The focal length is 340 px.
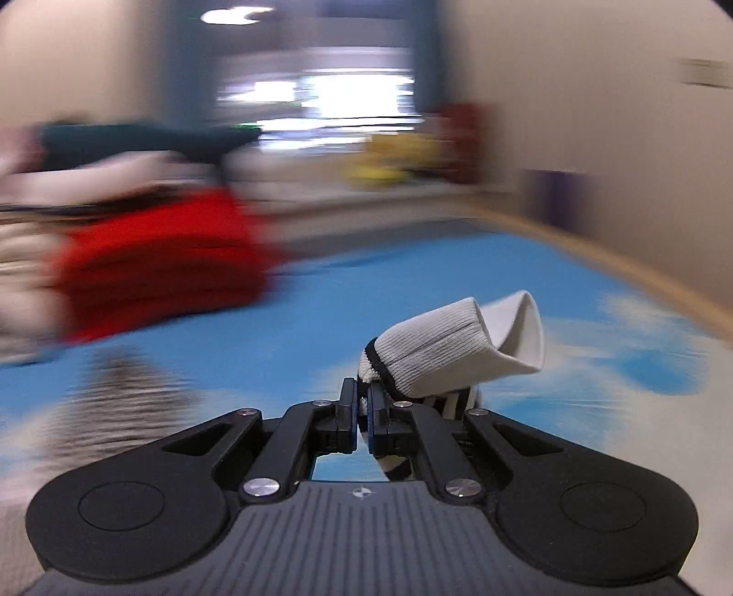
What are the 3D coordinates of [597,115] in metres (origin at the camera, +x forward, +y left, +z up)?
(0.910, -0.869, 0.716)

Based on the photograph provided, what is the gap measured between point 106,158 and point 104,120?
42.0 centimetres

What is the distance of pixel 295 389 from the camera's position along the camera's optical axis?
0.479 metres

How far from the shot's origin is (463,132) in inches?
49.06

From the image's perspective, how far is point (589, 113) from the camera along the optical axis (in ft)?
3.074

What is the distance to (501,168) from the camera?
4.319 feet

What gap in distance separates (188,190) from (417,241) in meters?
0.700

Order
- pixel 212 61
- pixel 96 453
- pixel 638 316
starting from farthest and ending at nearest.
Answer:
pixel 212 61 > pixel 638 316 > pixel 96 453

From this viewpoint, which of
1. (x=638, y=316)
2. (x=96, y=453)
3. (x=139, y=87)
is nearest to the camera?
(x=96, y=453)

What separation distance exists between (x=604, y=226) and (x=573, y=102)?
509 mm

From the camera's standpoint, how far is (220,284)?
708mm

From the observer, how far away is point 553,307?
2.041 ft

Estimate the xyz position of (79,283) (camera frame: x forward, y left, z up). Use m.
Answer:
(0.571, 0.632, 0.055)

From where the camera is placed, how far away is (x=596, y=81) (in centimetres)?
84.4

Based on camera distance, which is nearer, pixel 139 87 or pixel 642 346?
pixel 642 346

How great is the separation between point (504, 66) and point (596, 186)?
730mm

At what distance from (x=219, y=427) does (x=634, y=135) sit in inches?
53.31

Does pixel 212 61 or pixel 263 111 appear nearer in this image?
pixel 212 61

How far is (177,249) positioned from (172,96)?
1351 millimetres

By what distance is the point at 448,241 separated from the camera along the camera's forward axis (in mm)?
1066

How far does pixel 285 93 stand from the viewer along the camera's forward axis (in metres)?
1.738

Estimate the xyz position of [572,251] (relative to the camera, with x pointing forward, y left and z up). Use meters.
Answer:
(0.850, -0.602, 0.163)

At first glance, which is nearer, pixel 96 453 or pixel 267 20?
pixel 96 453
